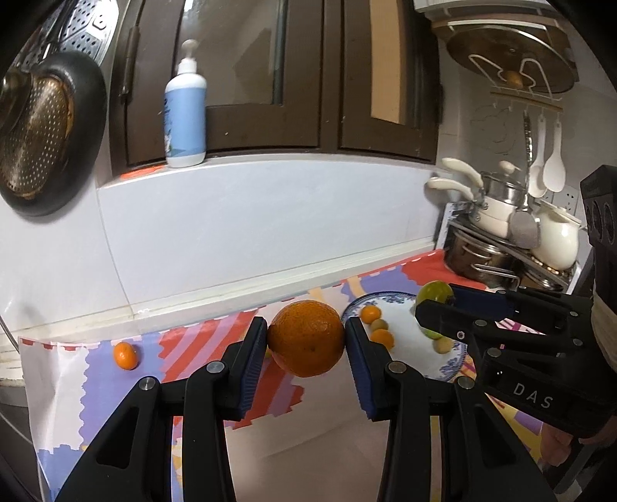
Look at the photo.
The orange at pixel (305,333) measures 0.037 metres across.
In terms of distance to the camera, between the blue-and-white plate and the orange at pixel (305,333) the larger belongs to the blue-and-white plate.
